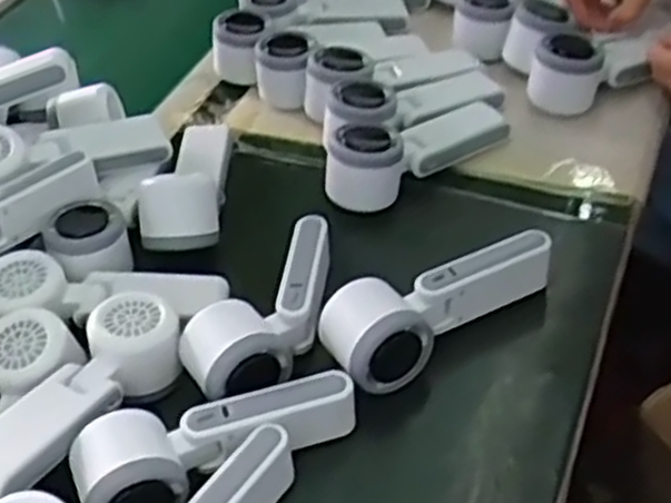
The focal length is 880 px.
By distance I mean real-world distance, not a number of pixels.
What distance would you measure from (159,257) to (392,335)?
8.35 inches

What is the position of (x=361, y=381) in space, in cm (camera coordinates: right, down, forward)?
(1.6, 8.0, 54.3)

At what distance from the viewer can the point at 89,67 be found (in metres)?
1.122

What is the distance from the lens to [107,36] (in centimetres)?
112.9

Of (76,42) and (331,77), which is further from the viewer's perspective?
(76,42)

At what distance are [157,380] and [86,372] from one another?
45 millimetres

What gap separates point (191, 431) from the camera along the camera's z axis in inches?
20.03

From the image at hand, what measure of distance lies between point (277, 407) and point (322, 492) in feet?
0.184

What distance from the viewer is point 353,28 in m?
0.856

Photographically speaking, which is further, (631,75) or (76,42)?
(76,42)

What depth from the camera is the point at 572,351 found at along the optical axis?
57.2 cm

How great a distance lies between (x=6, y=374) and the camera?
55.1cm

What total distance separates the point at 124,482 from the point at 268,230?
27.5 centimetres

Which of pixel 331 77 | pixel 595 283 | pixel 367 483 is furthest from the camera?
pixel 331 77

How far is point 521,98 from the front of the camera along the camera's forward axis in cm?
75.1

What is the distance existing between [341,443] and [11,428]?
0.193 meters

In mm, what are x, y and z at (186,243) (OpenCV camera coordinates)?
(-111, -6, 658)

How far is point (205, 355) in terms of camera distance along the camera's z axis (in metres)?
0.546

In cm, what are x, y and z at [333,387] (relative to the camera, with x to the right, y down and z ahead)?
(-0.1, 8.3, 53.4)

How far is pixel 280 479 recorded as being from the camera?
512 mm

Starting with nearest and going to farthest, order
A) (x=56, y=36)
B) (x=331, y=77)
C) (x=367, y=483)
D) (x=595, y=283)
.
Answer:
(x=367, y=483), (x=595, y=283), (x=331, y=77), (x=56, y=36)

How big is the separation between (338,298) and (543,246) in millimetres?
147

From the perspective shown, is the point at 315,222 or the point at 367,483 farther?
the point at 315,222
